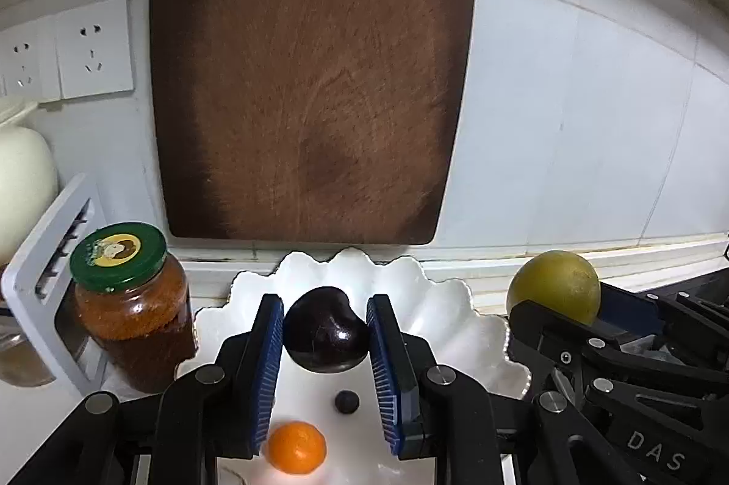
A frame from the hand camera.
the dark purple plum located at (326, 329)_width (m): 0.025
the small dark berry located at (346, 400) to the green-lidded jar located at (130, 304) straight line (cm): 19.2
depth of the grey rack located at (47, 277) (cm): 24.1
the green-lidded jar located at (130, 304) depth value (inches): 9.6
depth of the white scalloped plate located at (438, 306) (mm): 364
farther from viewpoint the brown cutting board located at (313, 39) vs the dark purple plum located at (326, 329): brown cutting board
